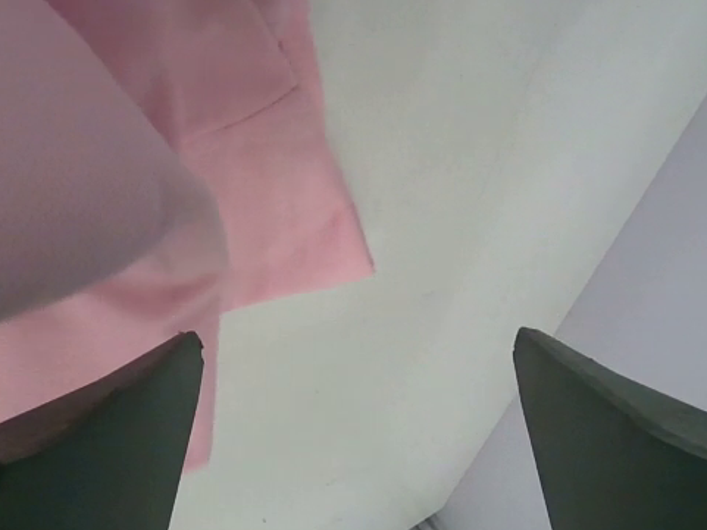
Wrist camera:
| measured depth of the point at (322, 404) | 40.1 centimeters |
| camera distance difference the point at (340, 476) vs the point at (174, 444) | 38.3 centimeters |
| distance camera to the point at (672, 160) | 50.9 centimeters |
